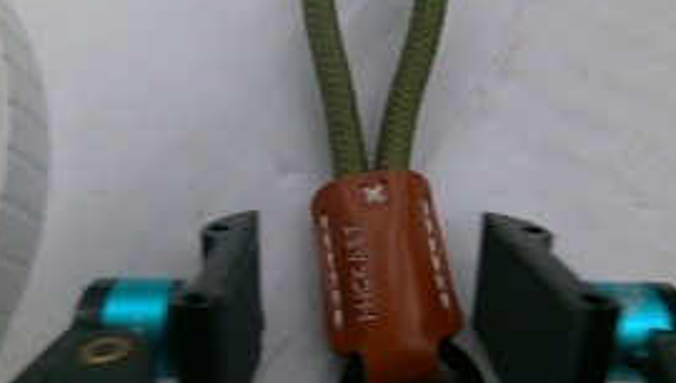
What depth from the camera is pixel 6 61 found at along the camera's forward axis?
0.368ft

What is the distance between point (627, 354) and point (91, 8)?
0.130 meters

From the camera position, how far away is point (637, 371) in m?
0.072

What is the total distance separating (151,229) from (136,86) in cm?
3.4

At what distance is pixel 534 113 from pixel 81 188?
0.330 ft

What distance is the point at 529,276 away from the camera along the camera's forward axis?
78mm

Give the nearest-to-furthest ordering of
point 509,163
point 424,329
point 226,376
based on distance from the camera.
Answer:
point 226,376 → point 424,329 → point 509,163

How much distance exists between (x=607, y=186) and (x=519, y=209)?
20 mm

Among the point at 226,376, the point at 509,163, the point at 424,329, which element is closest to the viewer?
the point at 226,376

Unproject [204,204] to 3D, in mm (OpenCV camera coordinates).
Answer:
(-29, 3, 115)

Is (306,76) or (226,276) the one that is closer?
(226,276)

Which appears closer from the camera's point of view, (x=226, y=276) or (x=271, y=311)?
(x=226, y=276)

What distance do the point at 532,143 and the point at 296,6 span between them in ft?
0.206

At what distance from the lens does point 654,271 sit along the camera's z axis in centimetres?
11.3

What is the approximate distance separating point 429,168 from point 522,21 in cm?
4.4

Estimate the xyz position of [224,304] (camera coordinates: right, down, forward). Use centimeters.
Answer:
(-1.5, 1.4, 6.8)

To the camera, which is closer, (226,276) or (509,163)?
(226,276)

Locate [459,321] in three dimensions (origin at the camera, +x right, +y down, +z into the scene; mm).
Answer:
(22, 23, 96)

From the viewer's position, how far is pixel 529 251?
81mm

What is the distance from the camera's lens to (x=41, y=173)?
0.113 metres

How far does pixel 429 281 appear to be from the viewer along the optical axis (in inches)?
3.83

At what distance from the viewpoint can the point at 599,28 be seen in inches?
5.18

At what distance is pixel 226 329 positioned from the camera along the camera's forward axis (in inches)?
2.72
